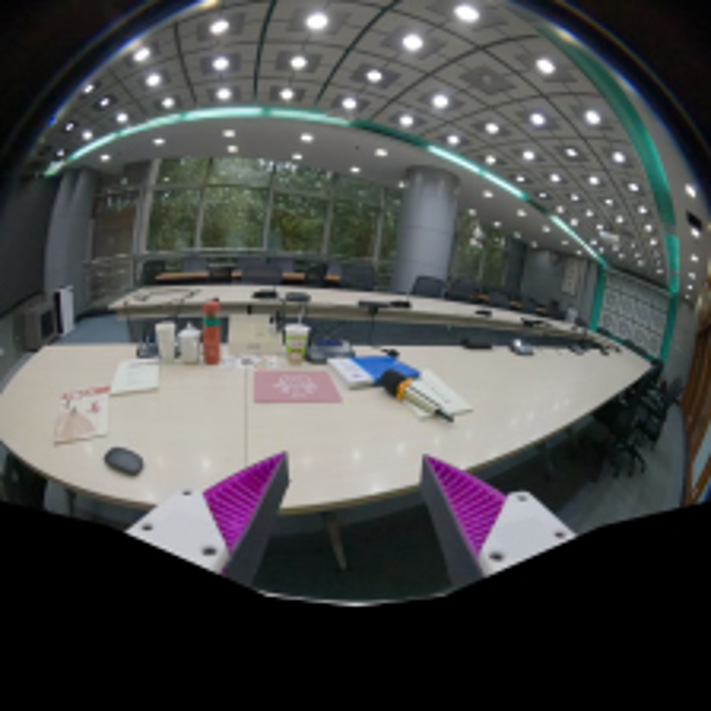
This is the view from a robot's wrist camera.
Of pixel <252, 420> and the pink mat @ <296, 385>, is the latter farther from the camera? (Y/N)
Y
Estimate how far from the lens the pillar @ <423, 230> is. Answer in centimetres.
422.9 cm
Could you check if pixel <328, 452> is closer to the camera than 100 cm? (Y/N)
Y
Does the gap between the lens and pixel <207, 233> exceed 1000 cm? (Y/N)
N
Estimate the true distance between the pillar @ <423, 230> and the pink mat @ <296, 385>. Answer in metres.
4.215 m
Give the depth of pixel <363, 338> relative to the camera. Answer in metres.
3.130 m
